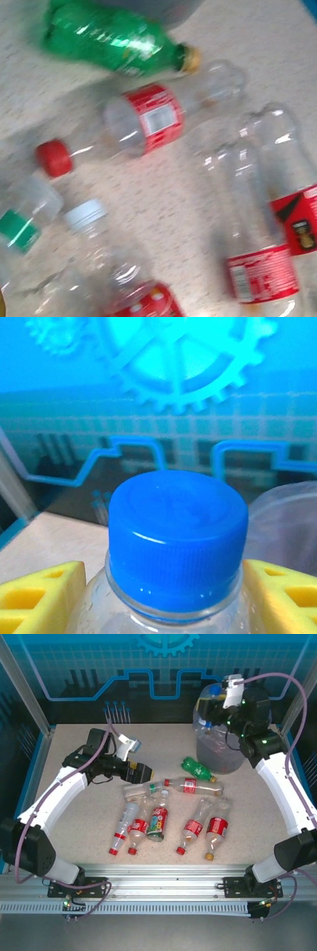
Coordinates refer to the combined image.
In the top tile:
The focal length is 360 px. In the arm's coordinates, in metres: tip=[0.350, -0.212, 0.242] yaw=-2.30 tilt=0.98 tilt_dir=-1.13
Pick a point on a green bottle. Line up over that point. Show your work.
Green bottle: at (109, 35)
Where the gripper would land: (35, 312)
Gap right in the image ≈ 0.020 m
Gap up in the image ≈ 0.238 m
Image right, in the arm's axes = (cos(yaw), sin(yaw)) = (cos(-2.30), sin(-2.30)) = (-0.666, -0.746)
Image up, in the arm's axes = (-sin(yaw), cos(yaw)) = (0.746, -0.666)
Move = gap right * image right + gap up * image up = 0.020 * (-0.666, -0.746) + 0.238 * (0.746, -0.666) = (0.164, -0.173) m
New position = tip + move = (0.350, -0.212) + (0.164, -0.173) = (0.514, -0.385) m
Distance to move = sqrt(0.164^2 + (-0.173)^2) = 0.238 m
Lined up before moving (within 0.02 m)? 0.238 >= 0.02, so no
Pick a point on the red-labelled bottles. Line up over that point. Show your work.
Red-labelled bottles: at (260, 271)
Where the gripper would land: (35, 312)
Gap right in the image ≈ 0.185 m
Gap up in the image ≈ 0.038 m
Image right, in the arm's axes = (cos(yaw), sin(yaw)) = (cos(-2.30), sin(-2.30)) = (-0.666, -0.746)
Image up, in the arm's axes = (-sin(yaw), cos(yaw)) = (0.746, -0.666)
Move = gap right * image right + gap up * image up = 0.185 * (-0.666, -0.746) + 0.038 * (0.746, -0.666) = (-0.095, -0.163) m
New position = tip + move = (0.350, -0.212) + (-0.095, -0.163) = (0.255, -0.375) m
Distance to move = sqrt((-0.095)^2 + (-0.163)^2) = 0.189 m
Lined up before moving (within 0.02 m)? 0.189 >= 0.02, so no
